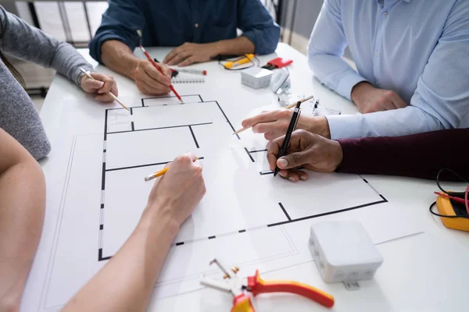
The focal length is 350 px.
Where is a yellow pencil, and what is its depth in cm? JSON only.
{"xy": [288, 108], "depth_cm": 69.5}
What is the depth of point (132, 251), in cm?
42.0
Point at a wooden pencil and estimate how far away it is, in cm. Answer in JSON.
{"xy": [108, 93], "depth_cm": 75.9}
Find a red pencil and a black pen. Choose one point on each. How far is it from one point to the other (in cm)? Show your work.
Red pencil: at (160, 71), depth ≈ 79.7 cm
Black pen: at (289, 133), depth ≈ 56.9 cm
Gap across the image ≈ 29.9 cm
Depth gap = 79.7 - 56.9 = 22.8 cm
Distance = sqrt(gap across the image^2 + depth gap^2) = sqrt(29.9^2 + 22.8^2) = 37.6 cm
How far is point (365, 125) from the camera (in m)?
0.668
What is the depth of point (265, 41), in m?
1.085
